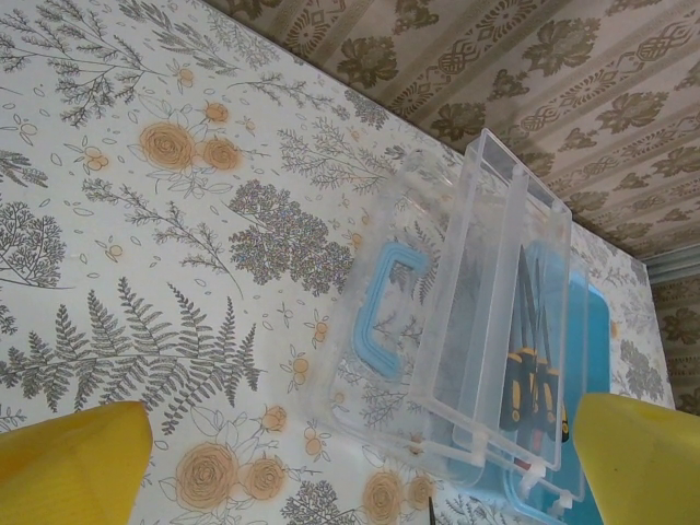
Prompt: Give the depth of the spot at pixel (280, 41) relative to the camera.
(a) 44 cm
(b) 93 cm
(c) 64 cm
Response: (a) 44 cm

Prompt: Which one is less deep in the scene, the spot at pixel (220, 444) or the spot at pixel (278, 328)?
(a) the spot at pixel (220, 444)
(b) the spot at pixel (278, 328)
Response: (a) the spot at pixel (220, 444)

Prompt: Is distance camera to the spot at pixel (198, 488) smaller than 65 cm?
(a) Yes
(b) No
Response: (a) Yes

